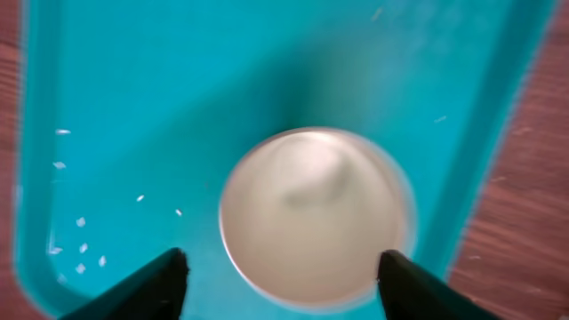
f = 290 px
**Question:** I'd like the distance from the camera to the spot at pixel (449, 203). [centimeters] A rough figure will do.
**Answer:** 19 centimeters

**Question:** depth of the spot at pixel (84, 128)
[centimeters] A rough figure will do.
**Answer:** 20 centimeters

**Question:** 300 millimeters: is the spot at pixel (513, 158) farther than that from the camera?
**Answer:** no

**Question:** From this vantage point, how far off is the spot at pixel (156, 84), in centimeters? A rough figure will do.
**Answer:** 19 centimeters

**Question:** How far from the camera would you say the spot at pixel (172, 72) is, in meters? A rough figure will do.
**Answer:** 0.19 meters

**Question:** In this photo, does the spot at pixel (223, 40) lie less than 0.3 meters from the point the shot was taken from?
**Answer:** yes

